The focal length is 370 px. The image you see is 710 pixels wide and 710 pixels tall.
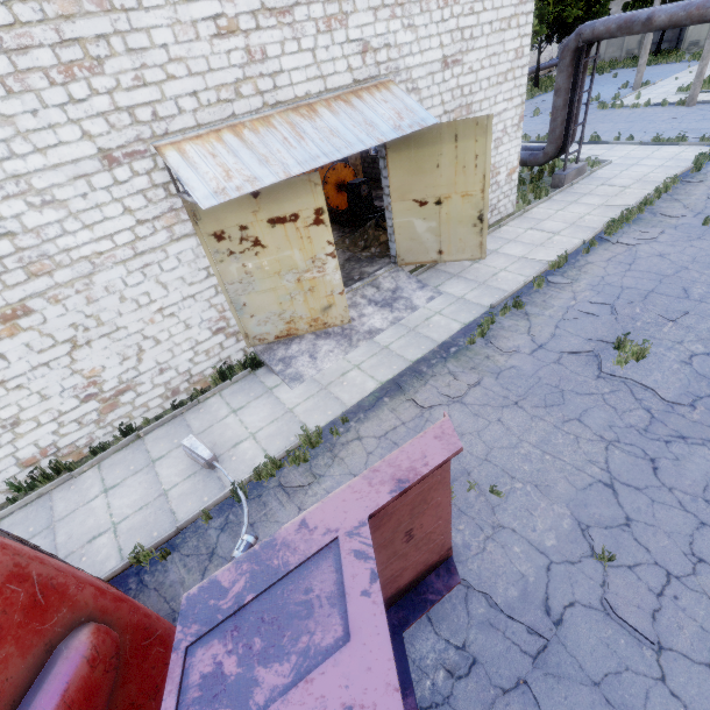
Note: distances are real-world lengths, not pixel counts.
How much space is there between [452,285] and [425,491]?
8713 millimetres

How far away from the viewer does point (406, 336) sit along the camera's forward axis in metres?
9.99

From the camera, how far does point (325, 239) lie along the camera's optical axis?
8.73 meters

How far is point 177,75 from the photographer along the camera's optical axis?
690 centimetres

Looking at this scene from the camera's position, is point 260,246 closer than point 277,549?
No

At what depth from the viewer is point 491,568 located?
530 cm

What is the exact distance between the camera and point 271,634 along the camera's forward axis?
2462 millimetres

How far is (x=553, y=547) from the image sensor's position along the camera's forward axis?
542cm

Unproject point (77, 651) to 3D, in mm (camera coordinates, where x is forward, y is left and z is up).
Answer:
(3400, 2611, -2785)

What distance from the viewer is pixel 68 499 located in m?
7.63

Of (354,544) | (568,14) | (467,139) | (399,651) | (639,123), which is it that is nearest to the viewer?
(354,544)

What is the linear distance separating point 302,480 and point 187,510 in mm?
2239

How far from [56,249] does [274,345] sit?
197 inches

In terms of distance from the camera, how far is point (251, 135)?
300 inches

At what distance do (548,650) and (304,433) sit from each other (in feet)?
16.3

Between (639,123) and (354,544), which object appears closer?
(354,544)

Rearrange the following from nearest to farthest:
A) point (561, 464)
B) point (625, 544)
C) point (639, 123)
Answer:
point (625, 544) → point (561, 464) → point (639, 123)

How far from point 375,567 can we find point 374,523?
1.08 m

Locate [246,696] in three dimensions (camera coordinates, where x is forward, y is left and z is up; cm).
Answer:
(223, 67, -209)

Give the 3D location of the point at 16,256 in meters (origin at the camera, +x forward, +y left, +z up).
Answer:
(6.48, 5.95, 1.72)

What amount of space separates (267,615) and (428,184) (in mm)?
10779

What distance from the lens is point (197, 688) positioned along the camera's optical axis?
7.54ft
